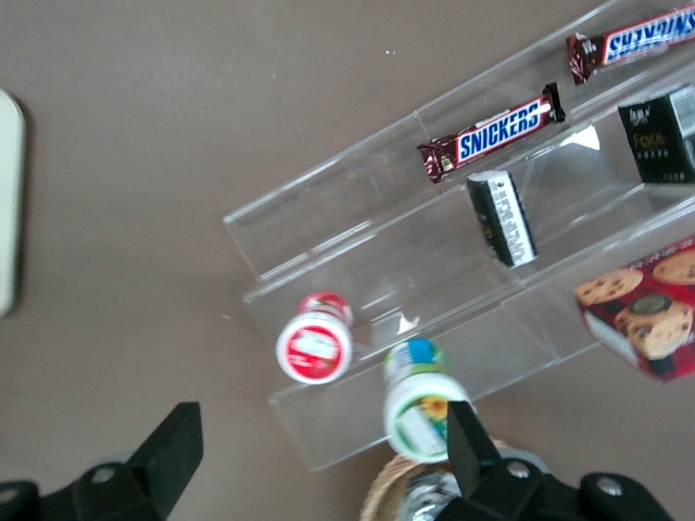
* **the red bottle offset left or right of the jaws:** left 19 millimeters
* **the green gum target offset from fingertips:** right 50 millimeters, then down 51 millimeters, then forward 99 millimeters
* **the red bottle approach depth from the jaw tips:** 163 millimeters
